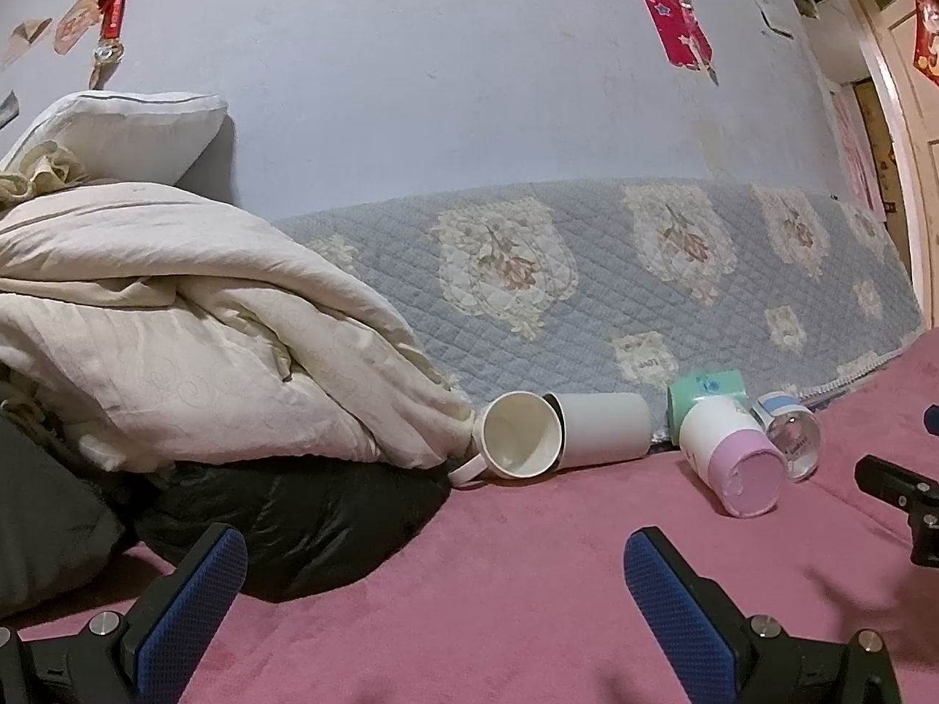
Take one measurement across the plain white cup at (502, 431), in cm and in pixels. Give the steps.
Actual size ≈ 7.8 cm
Edges: (499, 396), (508, 478)
Size in the image = √((508 - 499)² + (478 - 396)²) = 82 px
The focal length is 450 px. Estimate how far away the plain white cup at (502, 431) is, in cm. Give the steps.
Distance from the camera = focal length · actual size / size in the image = 450 · 7.8 / 82 = 42.8 cm
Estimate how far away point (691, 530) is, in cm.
28.5
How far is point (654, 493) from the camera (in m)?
0.354
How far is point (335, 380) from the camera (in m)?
0.338
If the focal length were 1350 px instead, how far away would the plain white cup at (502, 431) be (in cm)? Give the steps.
Distance from the camera = focal length · actual size / size in the image = 1350 · 7.8 / 82 = 128.4 cm
